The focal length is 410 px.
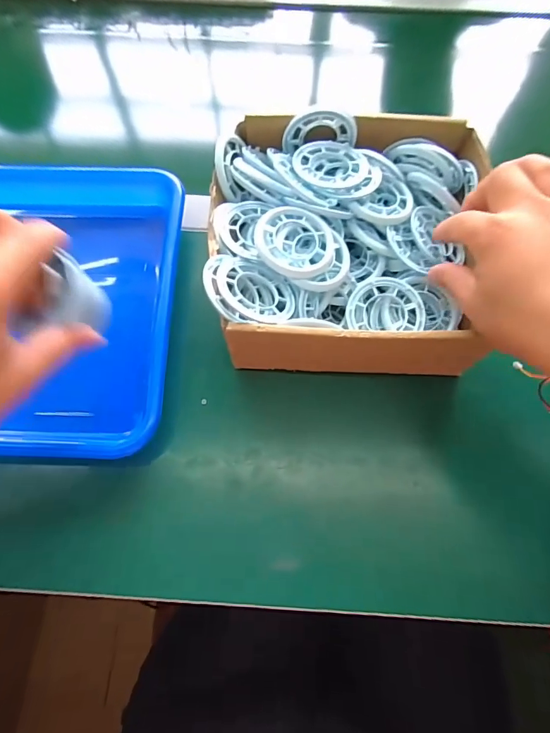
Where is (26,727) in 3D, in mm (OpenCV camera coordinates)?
(-489, 710, 796)

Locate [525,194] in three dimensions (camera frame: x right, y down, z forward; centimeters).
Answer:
(14.9, -10.2, 24.1)

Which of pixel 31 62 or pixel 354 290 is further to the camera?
pixel 31 62

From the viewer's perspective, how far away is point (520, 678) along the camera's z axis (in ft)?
2.994

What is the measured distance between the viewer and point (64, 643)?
86.8cm

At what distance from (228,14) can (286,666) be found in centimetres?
83.5

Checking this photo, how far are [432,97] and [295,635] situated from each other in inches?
42.43

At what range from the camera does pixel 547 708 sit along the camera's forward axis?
0.868 metres

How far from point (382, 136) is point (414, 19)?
685 mm

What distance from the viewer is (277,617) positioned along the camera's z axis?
50.0cm

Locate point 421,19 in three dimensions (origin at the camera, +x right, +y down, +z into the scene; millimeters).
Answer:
(286, -675, 788)

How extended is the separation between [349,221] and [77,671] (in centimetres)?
105.1

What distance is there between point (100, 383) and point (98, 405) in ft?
0.055

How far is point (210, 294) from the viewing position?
0.857 feet

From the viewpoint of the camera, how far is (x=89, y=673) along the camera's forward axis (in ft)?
2.847

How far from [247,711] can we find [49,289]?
1.633 ft

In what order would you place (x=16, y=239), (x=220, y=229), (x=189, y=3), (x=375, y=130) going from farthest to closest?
(x=189, y=3) → (x=375, y=130) → (x=220, y=229) → (x=16, y=239)

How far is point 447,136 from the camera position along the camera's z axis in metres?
0.331

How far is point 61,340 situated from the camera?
0.763 ft

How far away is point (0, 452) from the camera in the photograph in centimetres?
20.8

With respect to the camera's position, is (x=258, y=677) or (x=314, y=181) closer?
(x=314, y=181)

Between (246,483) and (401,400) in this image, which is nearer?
(246,483)

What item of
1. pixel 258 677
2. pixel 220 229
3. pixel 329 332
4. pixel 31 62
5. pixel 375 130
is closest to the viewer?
pixel 329 332
